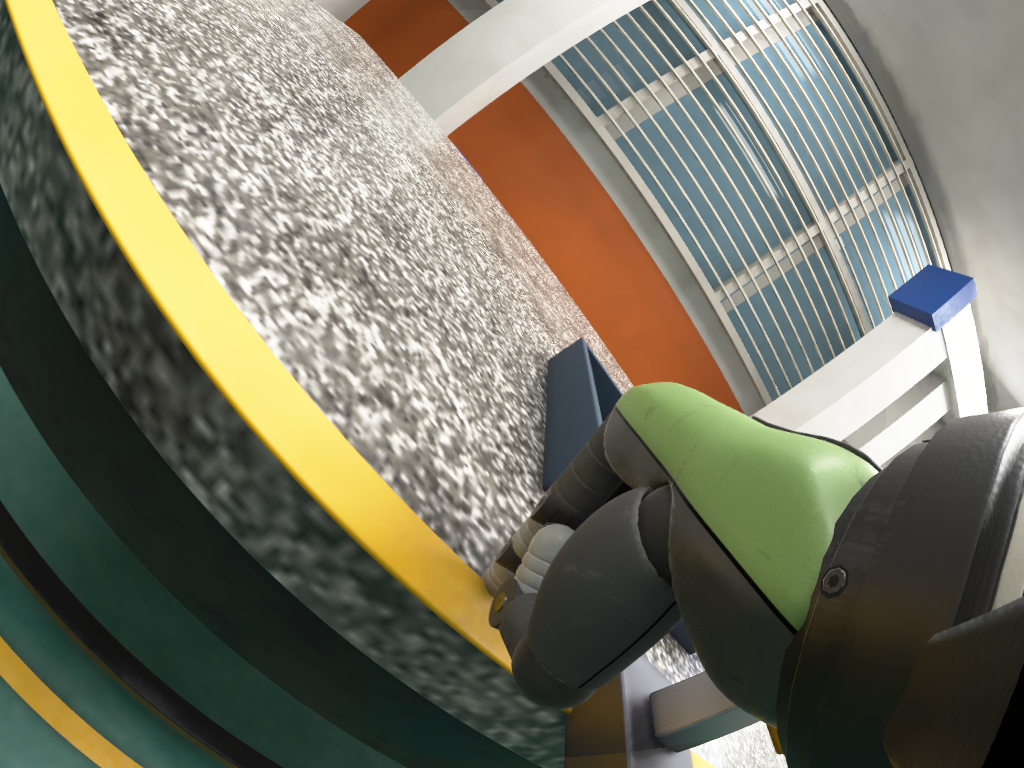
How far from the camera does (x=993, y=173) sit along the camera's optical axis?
60.90 inches

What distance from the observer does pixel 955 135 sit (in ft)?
5.540

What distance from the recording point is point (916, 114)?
6.285 ft

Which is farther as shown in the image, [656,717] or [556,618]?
[656,717]

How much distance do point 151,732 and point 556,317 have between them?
39.91 inches

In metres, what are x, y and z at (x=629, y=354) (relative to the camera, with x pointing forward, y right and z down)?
(2.993, 0.753, -0.189)

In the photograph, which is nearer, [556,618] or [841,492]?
[841,492]

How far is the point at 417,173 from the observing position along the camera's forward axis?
19.91 inches

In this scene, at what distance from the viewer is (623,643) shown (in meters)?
0.083

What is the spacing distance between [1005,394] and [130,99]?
470.0cm

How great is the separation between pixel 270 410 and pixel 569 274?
282.3cm

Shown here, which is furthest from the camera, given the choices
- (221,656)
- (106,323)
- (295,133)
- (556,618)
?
(221,656)

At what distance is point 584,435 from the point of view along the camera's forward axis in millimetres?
305

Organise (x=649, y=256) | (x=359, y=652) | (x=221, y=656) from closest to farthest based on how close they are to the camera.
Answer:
(x=359, y=652), (x=221, y=656), (x=649, y=256)

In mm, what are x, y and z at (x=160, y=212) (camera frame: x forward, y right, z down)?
(122, -118, -57)

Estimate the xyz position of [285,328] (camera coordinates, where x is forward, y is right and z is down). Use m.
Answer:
(0.162, -0.083, -0.020)

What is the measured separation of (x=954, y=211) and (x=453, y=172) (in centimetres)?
350.4

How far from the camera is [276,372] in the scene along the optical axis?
0.458 ft

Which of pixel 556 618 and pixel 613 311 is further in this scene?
pixel 613 311

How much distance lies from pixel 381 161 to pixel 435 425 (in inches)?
12.13

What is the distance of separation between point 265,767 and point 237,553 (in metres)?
0.584

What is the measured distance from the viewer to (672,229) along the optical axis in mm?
2526

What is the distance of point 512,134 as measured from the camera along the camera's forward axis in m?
2.546
